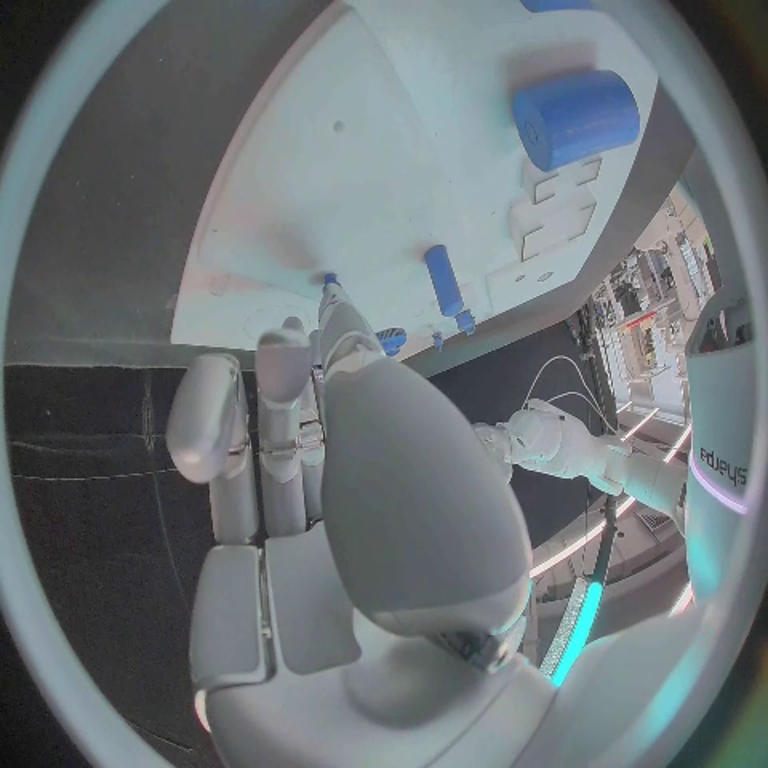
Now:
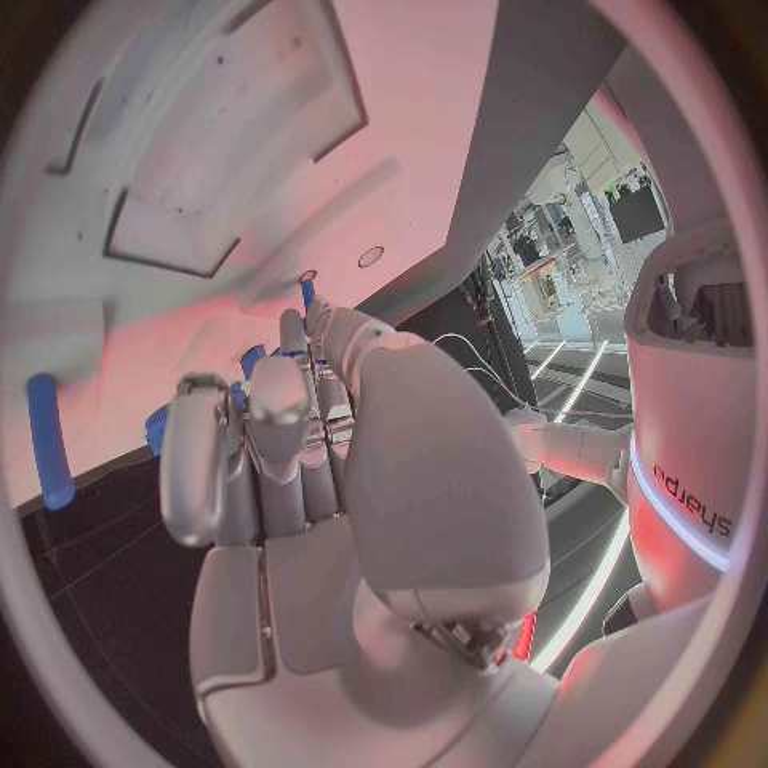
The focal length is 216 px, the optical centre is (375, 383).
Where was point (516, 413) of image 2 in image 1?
[606, 437]
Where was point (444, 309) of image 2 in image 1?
[552, 338]
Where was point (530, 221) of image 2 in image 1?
[633, 267]
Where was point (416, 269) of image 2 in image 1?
[552, 293]
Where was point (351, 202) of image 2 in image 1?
[552, 248]
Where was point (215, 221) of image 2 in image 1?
[538, 243]
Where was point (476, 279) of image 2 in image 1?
[581, 316]
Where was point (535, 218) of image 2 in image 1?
[637, 264]
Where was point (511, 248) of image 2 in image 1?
[612, 294]
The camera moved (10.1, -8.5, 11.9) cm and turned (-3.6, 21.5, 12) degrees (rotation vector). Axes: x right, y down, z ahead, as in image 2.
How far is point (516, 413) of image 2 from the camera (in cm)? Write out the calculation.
In image 1: (606, 437)
Lens distortion: too large to triangulate
Estimated depth ≈ 44.2 cm
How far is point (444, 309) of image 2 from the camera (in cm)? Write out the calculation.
In image 1: (552, 338)
Lens distortion: too large to triangulate
Estimated depth ≈ 68.2 cm
